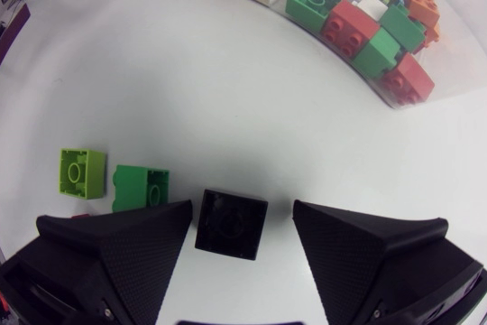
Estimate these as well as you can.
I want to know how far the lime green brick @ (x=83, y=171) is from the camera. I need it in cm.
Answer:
That's 10.4cm.
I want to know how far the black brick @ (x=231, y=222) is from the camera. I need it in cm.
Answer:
That's 9.7cm.
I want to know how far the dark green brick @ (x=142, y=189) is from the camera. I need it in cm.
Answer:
That's 8.9cm.
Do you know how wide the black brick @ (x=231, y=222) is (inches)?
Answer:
I'd put it at 1.2in.
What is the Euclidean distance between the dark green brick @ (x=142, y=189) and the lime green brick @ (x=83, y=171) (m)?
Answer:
About 0.059m.
